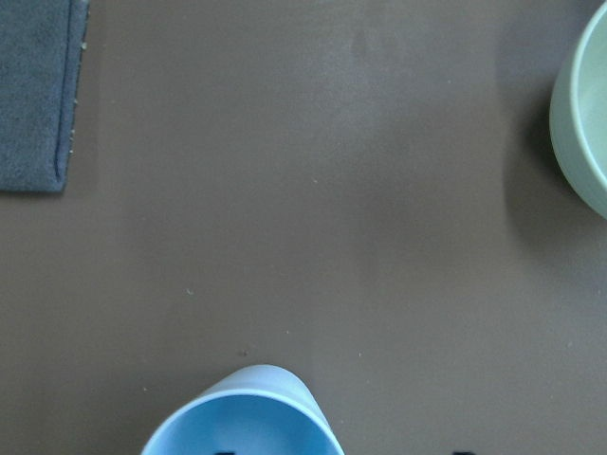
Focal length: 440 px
<question>how far is it the point at x=93, y=142 to the point at x=364, y=72
I need it in millimetres.</question>
<answer>around 159 millimetres</answer>
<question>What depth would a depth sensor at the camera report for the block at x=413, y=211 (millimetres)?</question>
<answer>not visible</answer>
<question>I'd like the distance from the camera to the light blue cup at x=242, y=421. I need it in millimetres.</question>
<answer>around 233 millimetres</answer>
